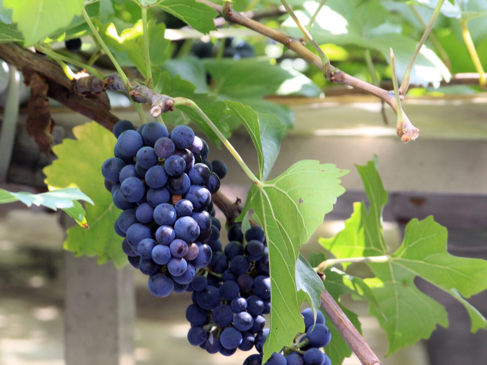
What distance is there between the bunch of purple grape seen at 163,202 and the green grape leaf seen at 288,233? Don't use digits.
one hundred four millimetres
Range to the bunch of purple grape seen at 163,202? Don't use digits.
six hundred nine millimetres
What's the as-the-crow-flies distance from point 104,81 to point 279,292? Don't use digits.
two hundred twenty-two millimetres
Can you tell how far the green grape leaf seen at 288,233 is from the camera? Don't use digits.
six hundred forty-four millimetres
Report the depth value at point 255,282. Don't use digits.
six hundred seventy-eight millimetres
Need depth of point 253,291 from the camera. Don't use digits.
six hundred eighty-two millimetres
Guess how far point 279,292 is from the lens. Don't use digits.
six hundred forty-three millimetres
